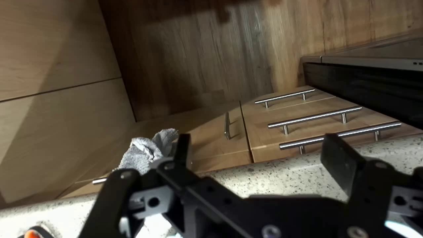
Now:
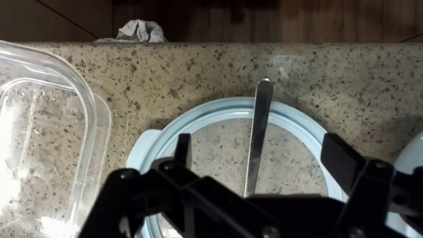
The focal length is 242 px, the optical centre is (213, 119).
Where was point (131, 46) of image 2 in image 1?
hidden
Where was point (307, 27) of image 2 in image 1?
[290, 13]
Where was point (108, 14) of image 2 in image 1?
[108, 51]
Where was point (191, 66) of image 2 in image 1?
hidden
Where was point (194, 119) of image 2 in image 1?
hidden
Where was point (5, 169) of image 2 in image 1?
out of view
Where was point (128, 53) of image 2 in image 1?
hidden
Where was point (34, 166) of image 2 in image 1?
out of view
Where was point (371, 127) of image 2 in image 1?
hidden
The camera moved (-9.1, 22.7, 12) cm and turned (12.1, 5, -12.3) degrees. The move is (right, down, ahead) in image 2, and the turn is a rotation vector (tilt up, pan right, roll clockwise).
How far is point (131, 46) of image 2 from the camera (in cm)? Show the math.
In image 1: hidden, so can't triangulate
Depth by eye ≈ 21.3 cm
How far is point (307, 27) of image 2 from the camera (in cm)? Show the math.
In image 1: (290, 13)
Lens distortion: small
Without the rotation = (290, 13) rotated by (-12.1, -5, 12.3) degrees = (277, 86)
Shift in y = 86 - 27 = 59 px
Pixels from centre = 86 - 119 = -33 px
Depth = (focal length × move down - pixels from centre × move ahead) / shift = (242 × 22.7 - (-33) × 12) / 59 = (5493.4 - (-396)) / 59 = 5889.4 / 59 = 99.8 cm
